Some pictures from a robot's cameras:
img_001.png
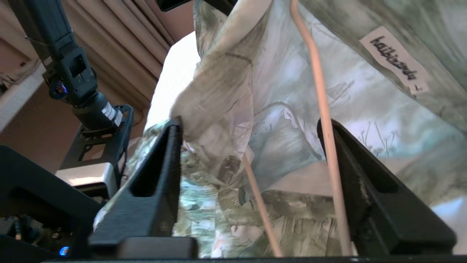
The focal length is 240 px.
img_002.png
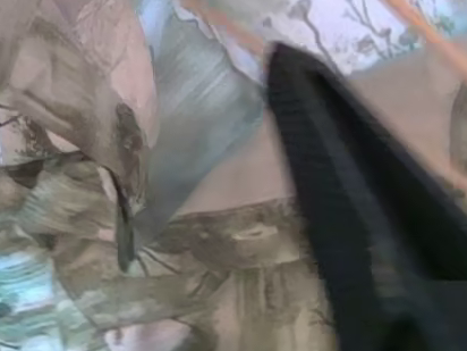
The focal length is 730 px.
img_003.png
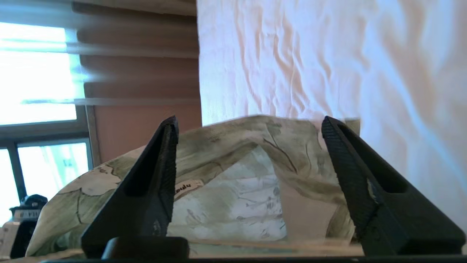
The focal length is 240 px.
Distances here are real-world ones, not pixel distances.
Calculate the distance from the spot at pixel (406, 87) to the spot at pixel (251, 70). My estimate is 1.2 feet.
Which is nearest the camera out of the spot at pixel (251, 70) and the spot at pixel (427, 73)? That's the spot at pixel (427, 73).
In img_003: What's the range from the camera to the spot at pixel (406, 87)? It's 0.8 feet away.
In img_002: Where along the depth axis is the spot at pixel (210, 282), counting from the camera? 1.2 feet.
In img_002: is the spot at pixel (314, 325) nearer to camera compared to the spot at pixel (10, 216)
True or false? true
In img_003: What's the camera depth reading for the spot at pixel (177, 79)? Looks like 4.9 feet.
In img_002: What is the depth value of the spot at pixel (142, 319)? 1.2 feet, roughly.
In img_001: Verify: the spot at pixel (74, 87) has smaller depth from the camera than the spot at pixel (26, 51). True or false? true
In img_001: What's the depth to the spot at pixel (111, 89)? That's 5.3 feet.
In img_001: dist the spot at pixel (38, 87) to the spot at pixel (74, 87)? Just about 3.1 feet.
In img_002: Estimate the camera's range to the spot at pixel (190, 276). The spot at pixel (190, 276) sits about 1.2 feet away.
